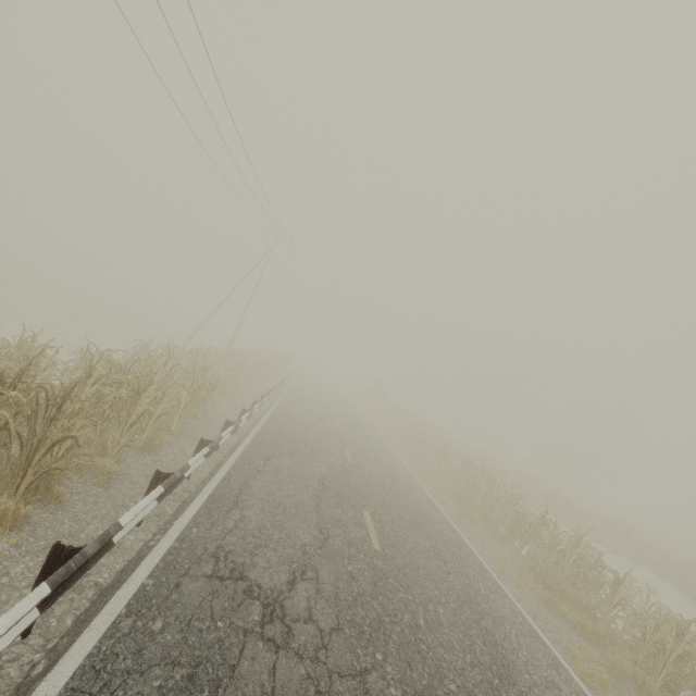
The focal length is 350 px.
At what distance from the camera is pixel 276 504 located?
7.31 metres

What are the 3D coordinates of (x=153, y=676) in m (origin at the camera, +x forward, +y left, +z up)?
(3.14, 1.75, -2.97)

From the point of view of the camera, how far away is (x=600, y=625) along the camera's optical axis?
8.61 m

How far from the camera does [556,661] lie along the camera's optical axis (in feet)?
20.5

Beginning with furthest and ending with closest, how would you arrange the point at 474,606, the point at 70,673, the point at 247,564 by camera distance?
the point at 474,606, the point at 247,564, the point at 70,673

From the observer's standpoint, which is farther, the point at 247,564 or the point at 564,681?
the point at 564,681

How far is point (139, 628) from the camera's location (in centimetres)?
354

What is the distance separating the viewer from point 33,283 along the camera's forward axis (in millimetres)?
27109

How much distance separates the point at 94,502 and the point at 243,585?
106 inches

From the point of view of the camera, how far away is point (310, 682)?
3.67m

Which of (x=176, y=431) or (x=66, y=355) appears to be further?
(x=66, y=355)

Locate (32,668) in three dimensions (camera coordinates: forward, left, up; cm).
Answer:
(295, 268, -271)

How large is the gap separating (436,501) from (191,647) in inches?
468

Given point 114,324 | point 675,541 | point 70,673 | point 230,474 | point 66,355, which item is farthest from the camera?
point 675,541

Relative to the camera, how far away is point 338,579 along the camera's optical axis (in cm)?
563

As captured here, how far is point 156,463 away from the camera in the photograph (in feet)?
23.8

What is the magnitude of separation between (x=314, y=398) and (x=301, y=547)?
2055cm

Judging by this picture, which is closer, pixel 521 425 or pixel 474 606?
pixel 474 606

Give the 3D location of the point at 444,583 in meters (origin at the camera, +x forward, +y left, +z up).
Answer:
(7.05, -1.95, -4.77)
